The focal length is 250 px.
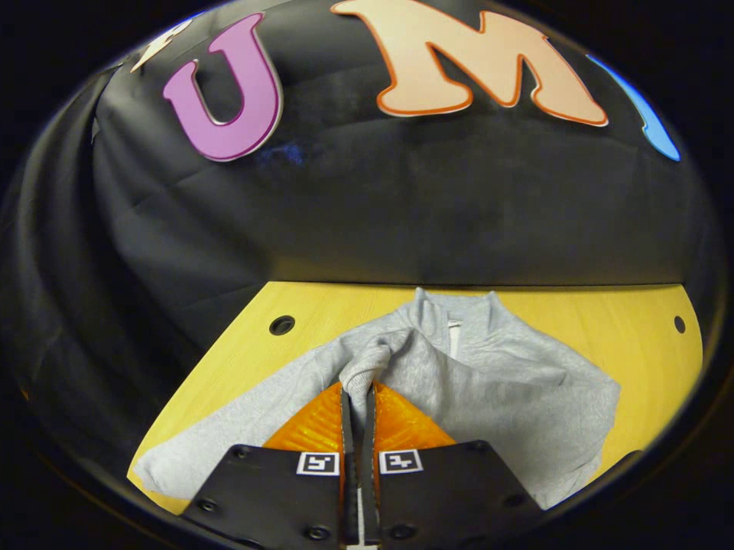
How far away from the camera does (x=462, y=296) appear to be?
406 millimetres

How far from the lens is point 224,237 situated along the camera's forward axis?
0.445 metres

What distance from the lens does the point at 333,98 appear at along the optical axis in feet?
0.833

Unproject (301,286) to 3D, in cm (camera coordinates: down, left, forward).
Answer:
(3.0, 14.6, 53.7)

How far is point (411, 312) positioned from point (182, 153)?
0.530 meters

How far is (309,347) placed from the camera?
1.278ft

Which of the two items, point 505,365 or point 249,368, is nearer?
point 505,365

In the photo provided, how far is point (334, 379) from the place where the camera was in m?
0.291

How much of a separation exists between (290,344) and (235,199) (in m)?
0.314

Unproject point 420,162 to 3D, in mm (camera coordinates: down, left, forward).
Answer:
(-177, -75, 302)

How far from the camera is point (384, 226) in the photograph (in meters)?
0.388

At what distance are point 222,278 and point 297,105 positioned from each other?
459 mm

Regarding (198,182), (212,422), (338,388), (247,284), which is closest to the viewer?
(338,388)

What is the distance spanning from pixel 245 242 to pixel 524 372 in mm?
543

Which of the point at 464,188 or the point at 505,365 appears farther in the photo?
the point at 464,188

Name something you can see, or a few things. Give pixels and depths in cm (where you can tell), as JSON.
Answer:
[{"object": "grey zip-neck sweatshirt", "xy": [502, 389], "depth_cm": 21.5}, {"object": "black cloth wall", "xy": [403, 214], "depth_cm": 36.6}, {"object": "yellow table", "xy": [602, 313]}]

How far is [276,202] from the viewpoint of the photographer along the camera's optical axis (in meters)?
0.387

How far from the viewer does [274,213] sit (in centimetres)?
40.3
